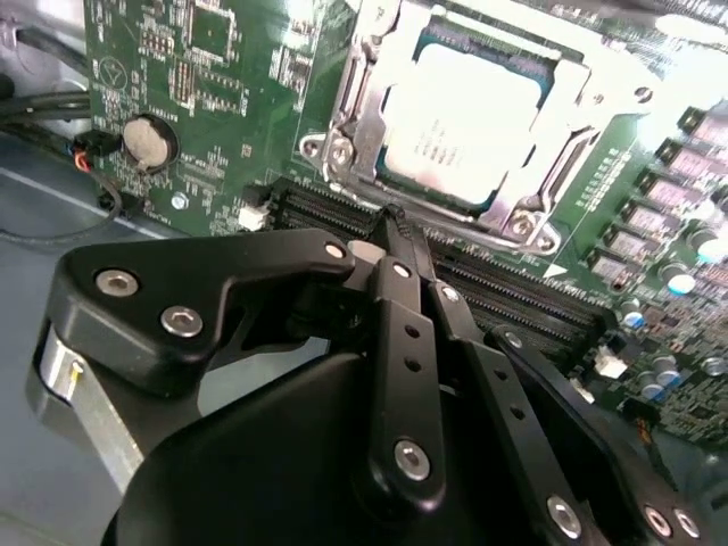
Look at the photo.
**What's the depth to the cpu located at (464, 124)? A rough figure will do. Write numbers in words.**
Fifteen centimetres

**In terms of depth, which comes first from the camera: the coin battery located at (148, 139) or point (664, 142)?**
Point (664, 142)

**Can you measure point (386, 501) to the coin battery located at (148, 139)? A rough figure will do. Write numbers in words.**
Seventeen centimetres

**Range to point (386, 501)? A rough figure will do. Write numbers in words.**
Six centimetres

